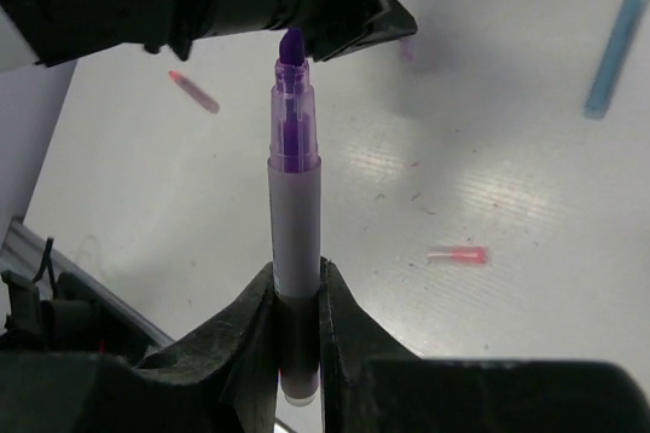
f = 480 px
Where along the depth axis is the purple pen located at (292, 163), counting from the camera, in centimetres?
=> 9.4 cm
